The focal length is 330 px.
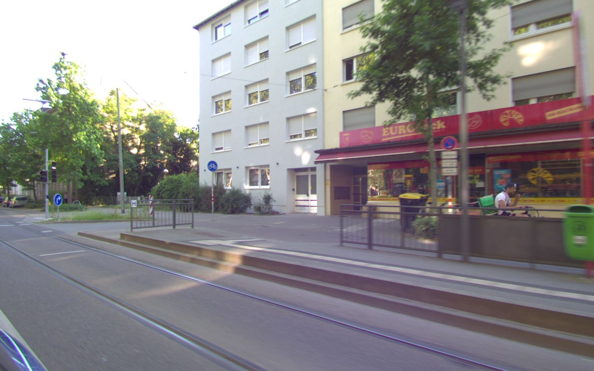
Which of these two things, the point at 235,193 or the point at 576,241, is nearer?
the point at 576,241

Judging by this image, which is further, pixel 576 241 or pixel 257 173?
pixel 257 173

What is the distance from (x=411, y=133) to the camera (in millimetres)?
15269

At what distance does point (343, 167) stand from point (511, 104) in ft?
29.5

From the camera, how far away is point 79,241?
10.4 meters

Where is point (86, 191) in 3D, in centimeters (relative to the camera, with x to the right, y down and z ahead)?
(-2715, 70, 4187)

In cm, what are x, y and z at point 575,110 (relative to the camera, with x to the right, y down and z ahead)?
(949, -247, 1175)

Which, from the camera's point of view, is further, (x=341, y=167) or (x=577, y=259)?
(x=341, y=167)

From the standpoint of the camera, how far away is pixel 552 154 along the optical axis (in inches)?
503

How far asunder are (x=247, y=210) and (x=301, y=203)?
419 cm

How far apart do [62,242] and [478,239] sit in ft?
38.1

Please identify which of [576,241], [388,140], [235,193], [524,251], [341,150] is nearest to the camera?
[576,241]

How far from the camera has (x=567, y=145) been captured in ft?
40.9

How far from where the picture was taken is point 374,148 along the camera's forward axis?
1627 cm

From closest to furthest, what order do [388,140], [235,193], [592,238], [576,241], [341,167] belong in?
[592,238] → [576,241] → [388,140] → [341,167] → [235,193]

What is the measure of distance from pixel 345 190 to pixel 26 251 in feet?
51.4

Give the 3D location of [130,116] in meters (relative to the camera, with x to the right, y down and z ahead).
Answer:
(-24.55, -9.90, 48.38)

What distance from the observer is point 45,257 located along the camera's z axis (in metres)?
7.78

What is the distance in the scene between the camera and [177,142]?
159ft

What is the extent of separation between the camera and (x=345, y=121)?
1851 centimetres

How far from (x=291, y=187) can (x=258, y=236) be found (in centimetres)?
1094

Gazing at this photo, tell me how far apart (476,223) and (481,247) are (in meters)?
0.42

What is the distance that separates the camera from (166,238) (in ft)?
28.4
